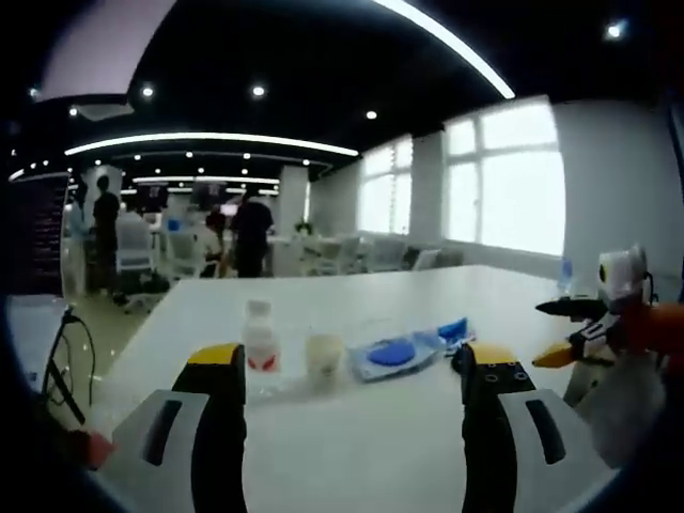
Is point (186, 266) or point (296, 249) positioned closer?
point (186, 266)

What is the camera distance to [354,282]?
1129 millimetres

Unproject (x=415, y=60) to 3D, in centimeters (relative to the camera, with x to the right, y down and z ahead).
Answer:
(72.5, -214.9, 182.9)

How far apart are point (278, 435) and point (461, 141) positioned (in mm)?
3313

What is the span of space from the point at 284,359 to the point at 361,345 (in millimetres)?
190

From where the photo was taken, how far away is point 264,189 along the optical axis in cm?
542.7

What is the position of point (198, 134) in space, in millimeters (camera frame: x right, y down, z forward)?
(-2671, -2017, 2909)

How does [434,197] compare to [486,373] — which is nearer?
[486,373]

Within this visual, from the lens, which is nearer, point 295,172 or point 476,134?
point 476,134

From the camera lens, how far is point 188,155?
12.797ft

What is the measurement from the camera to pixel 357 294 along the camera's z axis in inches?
37.09

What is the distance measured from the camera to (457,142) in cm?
261.5

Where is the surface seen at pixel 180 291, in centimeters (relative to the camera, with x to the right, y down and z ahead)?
(-69.2, 16.8, 71.4)

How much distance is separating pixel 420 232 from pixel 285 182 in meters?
3.74

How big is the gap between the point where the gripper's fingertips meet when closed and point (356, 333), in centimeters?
48.7

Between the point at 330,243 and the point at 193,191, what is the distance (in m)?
2.16

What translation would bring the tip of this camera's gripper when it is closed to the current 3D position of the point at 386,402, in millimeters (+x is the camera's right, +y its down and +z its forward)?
(61, 206, 192)

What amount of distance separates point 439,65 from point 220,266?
3.51 metres

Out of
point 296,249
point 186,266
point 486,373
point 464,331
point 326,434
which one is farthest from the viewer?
point 296,249

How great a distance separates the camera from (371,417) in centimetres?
28.0

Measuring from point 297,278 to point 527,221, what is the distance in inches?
90.45

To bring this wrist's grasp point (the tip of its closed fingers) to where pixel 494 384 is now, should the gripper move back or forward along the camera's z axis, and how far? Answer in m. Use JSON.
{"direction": "back", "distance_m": 0.060}

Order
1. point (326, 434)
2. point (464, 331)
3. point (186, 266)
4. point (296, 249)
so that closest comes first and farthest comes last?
point (326, 434), point (464, 331), point (186, 266), point (296, 249)

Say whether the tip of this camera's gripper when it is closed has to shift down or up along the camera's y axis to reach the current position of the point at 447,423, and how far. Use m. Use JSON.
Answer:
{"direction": "down", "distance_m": 0.219}

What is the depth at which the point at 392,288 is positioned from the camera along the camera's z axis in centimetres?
106.3

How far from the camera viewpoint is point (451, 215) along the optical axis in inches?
110.21

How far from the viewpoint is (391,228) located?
388.4cm
